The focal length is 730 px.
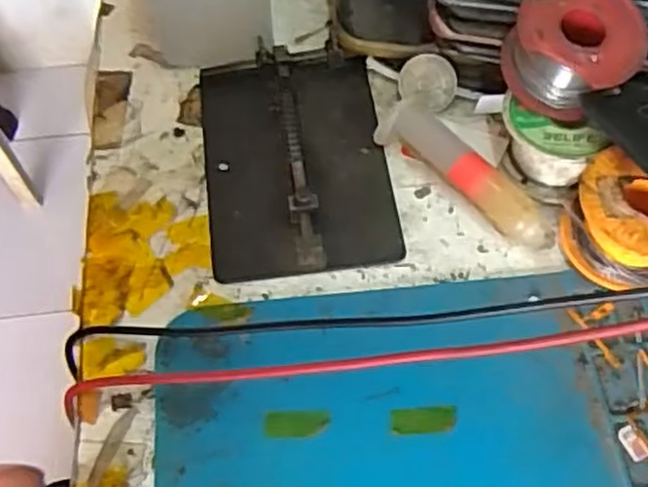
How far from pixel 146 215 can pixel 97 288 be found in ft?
0.128

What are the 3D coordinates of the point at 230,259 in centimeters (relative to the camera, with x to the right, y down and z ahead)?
(-3.8, 0.7, 30.2)

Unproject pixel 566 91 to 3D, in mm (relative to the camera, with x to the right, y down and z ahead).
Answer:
(100, -62, 302)

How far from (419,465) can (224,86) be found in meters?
0.200

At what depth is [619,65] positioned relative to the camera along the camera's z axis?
287 millimetres

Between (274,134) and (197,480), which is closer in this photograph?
(197,480)

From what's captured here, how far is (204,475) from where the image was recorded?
0.253 metres

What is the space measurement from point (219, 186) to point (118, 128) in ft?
0.192

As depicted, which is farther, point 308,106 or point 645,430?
point 308,106

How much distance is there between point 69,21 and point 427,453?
5.135 feet

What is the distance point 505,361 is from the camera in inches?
10.82

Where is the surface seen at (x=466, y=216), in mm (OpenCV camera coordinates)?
(62, -11, 315)

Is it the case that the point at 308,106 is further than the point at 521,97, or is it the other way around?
the point at 308,106

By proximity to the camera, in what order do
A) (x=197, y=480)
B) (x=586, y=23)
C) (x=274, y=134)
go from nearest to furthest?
(x=197, y=480) → (x=586, y=23) → (x=274, y=134)

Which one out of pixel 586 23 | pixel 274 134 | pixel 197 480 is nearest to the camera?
pixel 197 480

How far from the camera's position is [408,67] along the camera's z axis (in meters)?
0.351

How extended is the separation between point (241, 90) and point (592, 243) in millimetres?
174

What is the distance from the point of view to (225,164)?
33.2cm

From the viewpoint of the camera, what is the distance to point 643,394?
0.875ft

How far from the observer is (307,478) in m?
0.253

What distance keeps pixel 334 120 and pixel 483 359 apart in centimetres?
13.4

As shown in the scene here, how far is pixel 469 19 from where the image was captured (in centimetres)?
32.8

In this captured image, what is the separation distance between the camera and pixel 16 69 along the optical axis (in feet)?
5.592
